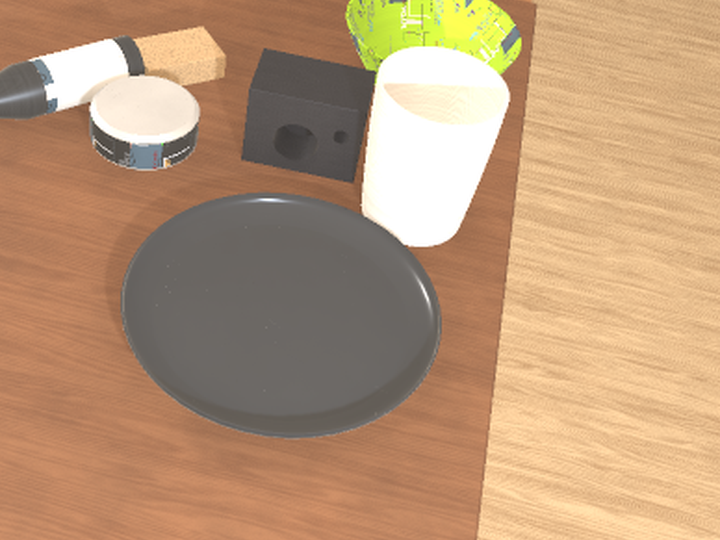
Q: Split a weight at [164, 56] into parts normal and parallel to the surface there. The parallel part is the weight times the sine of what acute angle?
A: Around 1 degree
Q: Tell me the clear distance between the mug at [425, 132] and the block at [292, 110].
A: Around 0.007 metres
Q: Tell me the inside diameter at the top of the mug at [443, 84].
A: Around 0.091 metres
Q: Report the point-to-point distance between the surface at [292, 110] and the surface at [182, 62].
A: Around 0.138 metres
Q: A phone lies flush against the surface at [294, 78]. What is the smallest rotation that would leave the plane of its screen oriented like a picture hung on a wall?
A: Around 90 degrees
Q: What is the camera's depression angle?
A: Around 45 degrees
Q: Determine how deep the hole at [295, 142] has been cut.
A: Around 0.033 metres
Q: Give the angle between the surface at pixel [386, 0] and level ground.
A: Around 64 degrees
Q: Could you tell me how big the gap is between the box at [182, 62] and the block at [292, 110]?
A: Around 0.061 metres
